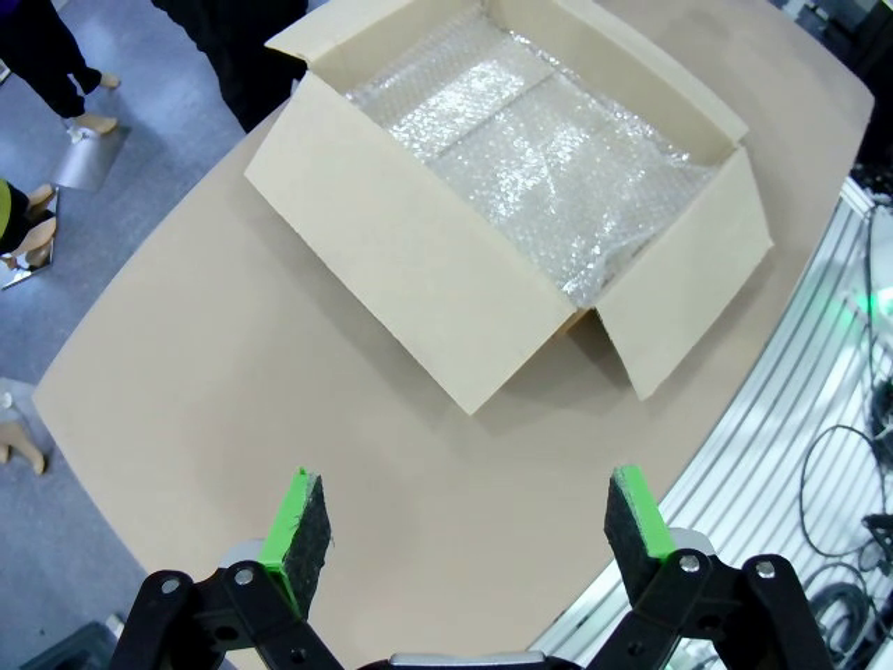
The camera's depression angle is 78 deg.
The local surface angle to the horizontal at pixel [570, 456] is 0 deg.
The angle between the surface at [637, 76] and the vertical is 8 deg.
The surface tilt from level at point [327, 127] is 31 deg.
